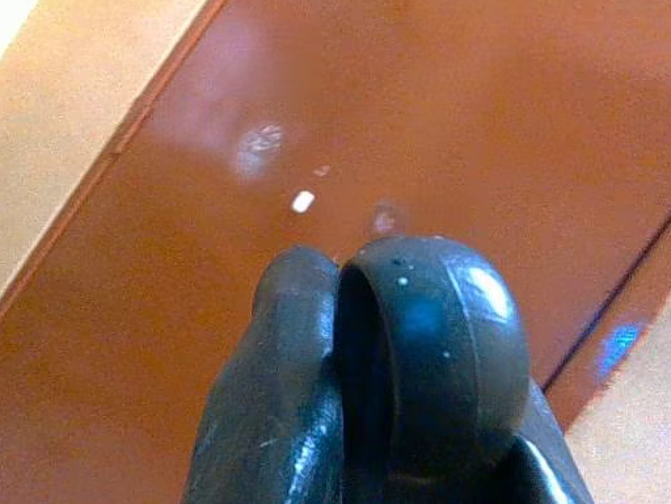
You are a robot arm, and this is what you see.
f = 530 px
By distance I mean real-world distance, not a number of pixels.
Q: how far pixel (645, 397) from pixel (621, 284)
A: The distance is about 12.4 cm.
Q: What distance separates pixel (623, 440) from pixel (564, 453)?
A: They're about 60.7 cm apart.
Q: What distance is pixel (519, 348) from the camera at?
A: Maybe 6.1 cm.
